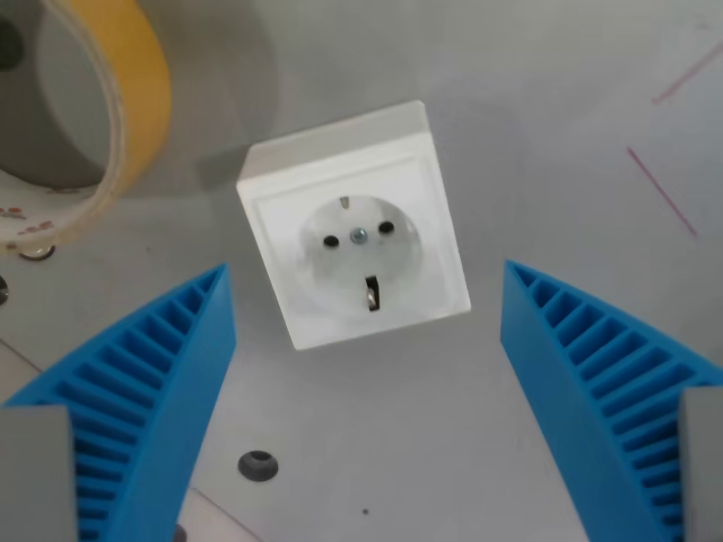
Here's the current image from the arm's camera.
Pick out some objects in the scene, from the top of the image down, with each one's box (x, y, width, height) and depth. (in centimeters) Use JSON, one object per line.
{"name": "yellow tape roll", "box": [0, 0, 172, 251], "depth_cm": 19.7}
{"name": "white power socket", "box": [237, 102, 234, 248], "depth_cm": 22.4}

